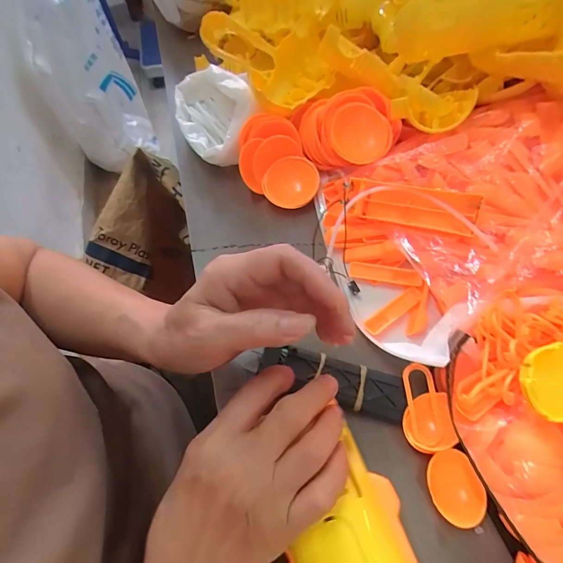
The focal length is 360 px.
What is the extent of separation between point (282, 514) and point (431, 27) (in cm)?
35.2

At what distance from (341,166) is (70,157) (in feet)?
4.233

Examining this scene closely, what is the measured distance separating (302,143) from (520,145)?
0.641ft

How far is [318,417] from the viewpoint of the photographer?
0.200 meters

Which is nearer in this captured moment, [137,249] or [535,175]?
[535,175]

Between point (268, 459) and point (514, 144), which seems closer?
point (268, 459)

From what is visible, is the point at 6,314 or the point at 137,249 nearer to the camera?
the point at 6,314

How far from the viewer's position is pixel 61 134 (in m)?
1.234

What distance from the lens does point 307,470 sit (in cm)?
18.3

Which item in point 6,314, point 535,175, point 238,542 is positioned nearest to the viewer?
point 238,542

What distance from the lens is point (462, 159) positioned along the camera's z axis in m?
0.306

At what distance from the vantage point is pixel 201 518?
0.182 metres

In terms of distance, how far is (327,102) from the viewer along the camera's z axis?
0.348 metres

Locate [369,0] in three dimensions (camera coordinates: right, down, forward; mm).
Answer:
(105, -335, 426)

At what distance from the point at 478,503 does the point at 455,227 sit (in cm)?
19.7

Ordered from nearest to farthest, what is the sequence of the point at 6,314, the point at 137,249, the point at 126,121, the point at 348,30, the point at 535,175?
the point at 6,314 → the point at 535,175 → the point at 348,30 → the point at 137,249 → the point at 126,121

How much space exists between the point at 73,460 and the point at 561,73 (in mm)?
401

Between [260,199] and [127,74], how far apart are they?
1373 mm

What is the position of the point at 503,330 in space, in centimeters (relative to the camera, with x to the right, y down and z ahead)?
(15.5, 3.4, 24.9)

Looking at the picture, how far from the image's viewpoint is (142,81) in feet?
5.556

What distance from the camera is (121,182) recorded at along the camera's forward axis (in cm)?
59.3

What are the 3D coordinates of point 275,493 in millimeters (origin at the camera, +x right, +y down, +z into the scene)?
(-3, 107, 181)

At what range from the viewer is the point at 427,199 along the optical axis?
29.8cm
